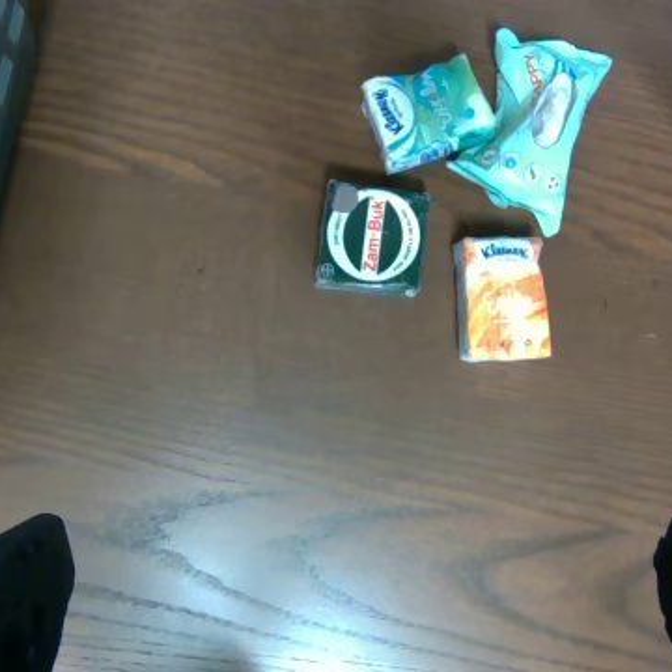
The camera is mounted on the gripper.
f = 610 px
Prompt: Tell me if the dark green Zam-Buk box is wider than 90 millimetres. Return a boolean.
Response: False

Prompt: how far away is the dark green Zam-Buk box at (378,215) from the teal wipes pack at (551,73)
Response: Approximately 135 millimetres.

